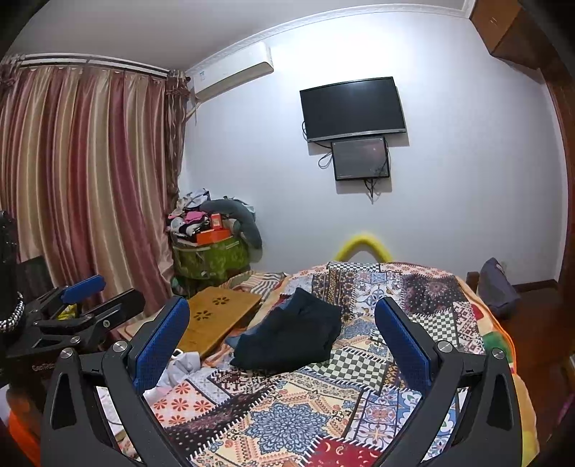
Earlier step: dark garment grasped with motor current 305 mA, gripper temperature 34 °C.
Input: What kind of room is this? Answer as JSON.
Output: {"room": "bedroom"}
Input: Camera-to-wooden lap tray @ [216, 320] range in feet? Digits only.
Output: 2.7
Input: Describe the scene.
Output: A gripper with blue pads reaches over a bed covered in a colourful patchwork-patterned cloth, with a dark garment and a wooden board lying on it. Behind the bed, two dark screens and an air conditioner are mounted on a pale wall. Striped curtains hang on the left, near a heap of clothes and other items piled on a green container.
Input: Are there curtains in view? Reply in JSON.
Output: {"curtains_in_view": true}
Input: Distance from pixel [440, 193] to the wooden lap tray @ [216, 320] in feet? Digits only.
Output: 5.2
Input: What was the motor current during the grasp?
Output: 305 mA
